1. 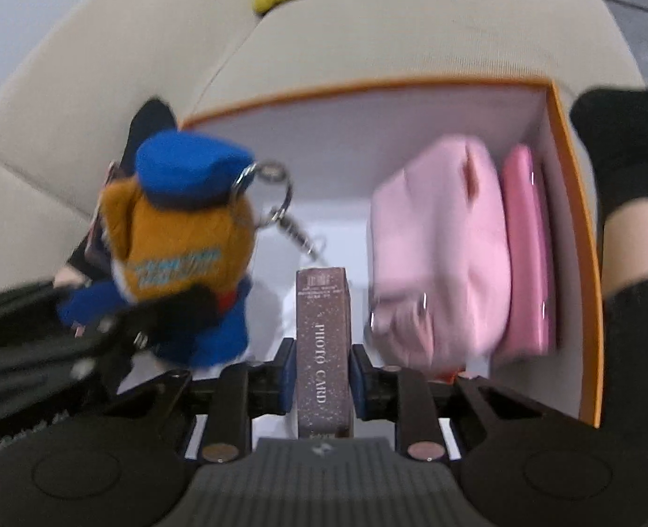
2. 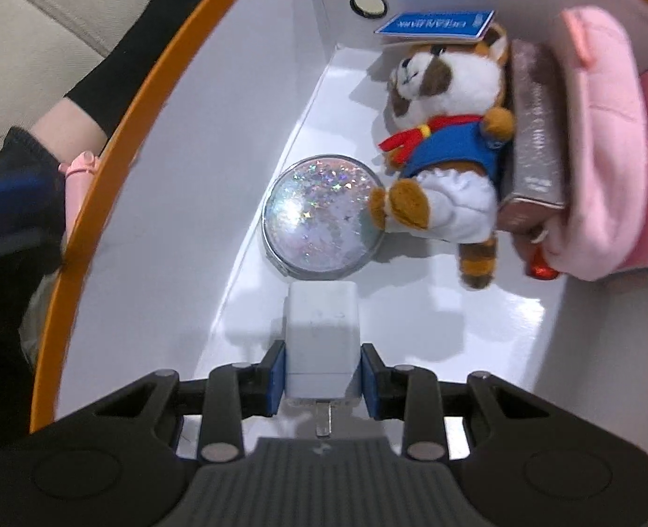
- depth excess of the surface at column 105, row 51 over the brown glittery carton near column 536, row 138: 8 inches.
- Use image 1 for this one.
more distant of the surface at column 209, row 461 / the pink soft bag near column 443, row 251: The pink soft bag near column 443, row 251.
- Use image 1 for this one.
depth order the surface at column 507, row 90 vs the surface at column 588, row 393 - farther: The surface at column 507, row 90.
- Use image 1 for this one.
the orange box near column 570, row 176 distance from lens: 6 inches.
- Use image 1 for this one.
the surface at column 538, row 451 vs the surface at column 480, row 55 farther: The surface at column 480, row 55.
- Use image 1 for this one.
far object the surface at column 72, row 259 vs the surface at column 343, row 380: The surface at column 72, row 259.
